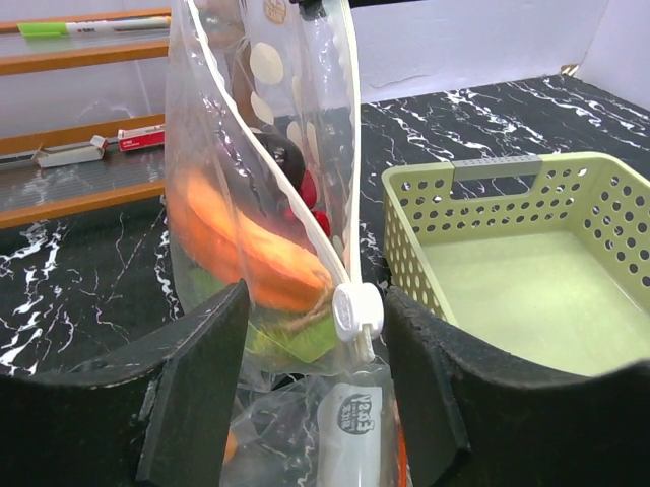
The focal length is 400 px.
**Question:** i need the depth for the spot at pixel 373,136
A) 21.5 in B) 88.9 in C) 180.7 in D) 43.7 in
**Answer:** A)

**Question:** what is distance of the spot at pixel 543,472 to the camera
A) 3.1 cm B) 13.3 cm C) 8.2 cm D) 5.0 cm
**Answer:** D)

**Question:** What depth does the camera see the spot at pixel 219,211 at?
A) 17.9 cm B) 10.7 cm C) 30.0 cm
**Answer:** A)

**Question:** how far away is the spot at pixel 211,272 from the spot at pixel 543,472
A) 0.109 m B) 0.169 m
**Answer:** B)

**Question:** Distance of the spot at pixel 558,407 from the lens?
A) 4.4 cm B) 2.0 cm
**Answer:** A)

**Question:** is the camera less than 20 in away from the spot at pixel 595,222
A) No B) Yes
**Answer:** B)

